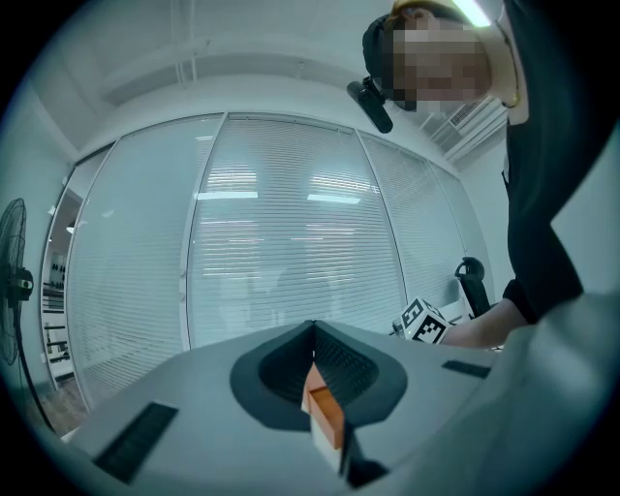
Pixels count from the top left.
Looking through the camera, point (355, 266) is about 0.735 meters away.
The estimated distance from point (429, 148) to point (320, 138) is 1.910 meters.
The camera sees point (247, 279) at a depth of 0.589 meters.
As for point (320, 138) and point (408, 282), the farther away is point (320, 138).
